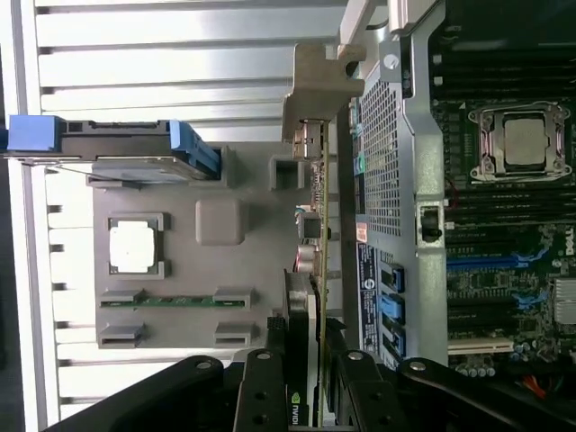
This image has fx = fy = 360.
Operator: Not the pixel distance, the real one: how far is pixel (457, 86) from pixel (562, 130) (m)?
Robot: ~0.111 m
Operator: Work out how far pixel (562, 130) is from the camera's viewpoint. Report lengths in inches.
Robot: ~13.4 in
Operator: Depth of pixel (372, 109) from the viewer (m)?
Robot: ~0.279 m
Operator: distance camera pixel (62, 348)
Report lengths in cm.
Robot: ~36.5 cm
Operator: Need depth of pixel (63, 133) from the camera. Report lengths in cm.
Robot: ~20.4 cm
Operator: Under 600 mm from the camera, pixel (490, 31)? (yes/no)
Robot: Yes
